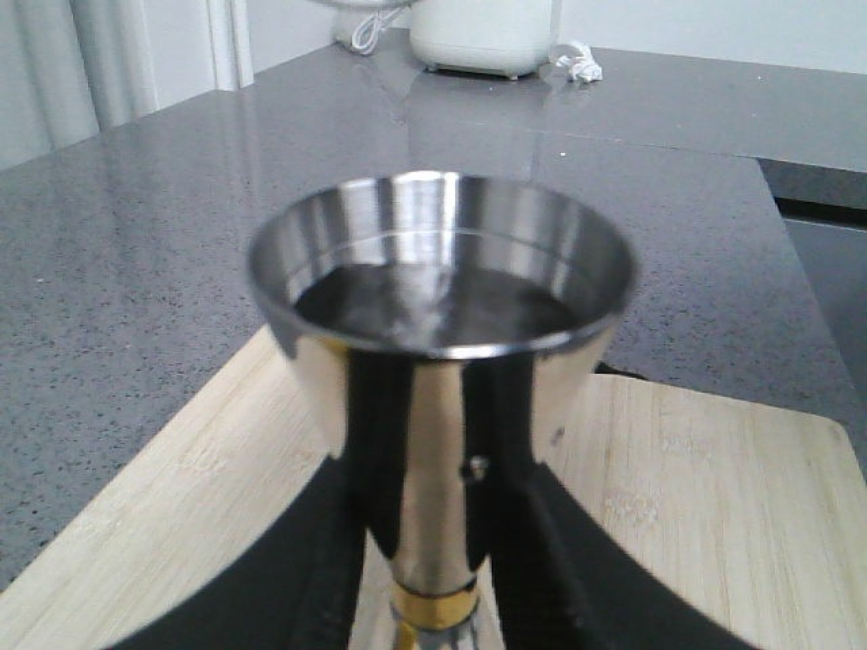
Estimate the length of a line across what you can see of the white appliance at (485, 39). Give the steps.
Real size ≈ 20.1 cm
Edges: (411, 39), (550, 39)
Size in the image = 550 - 411 = 139 px
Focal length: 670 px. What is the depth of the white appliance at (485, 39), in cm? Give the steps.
Distance from the camera = focal length × real size / size in the image = 670 × 20.1 / 139 = 96.9 cm
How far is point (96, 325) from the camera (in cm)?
36.9
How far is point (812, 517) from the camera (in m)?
0.252
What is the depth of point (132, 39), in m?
0.691
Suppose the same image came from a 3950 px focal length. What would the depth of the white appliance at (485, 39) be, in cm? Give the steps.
Distance from the camera = focal length × real size / size in the image = 3950 × 20.1 / 139 = 571.2 cm
